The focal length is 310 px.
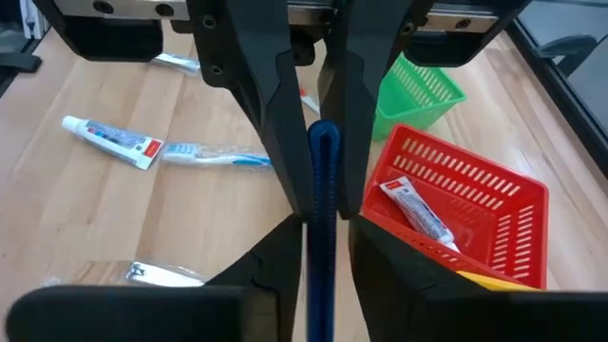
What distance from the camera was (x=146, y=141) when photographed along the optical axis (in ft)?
1.073

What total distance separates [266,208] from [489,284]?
0.646ft

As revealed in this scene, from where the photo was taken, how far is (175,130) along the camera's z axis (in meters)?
0.349

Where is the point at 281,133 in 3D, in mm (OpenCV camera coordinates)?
(-6, -12, 94)

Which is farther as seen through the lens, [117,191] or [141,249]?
[117,191]

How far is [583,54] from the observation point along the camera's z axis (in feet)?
1.577

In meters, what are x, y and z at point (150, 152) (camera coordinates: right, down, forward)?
(-0.159, -0.021, 0.323)

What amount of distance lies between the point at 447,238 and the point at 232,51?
0.255 m

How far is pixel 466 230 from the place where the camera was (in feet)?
1.022

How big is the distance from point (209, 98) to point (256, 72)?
30.9 cm

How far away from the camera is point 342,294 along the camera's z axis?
0.268m

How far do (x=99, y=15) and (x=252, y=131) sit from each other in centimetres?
24.9

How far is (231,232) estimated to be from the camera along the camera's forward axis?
28.9 cm

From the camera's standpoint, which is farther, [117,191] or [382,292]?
[117,191]

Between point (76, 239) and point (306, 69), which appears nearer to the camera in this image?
point (76, 239)

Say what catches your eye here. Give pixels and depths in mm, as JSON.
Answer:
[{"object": "white tube", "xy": [417, 211], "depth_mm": 297}, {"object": "slim blue stick", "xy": [323, 191], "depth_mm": 95}]

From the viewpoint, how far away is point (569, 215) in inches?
13.26

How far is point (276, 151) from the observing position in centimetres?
9.6
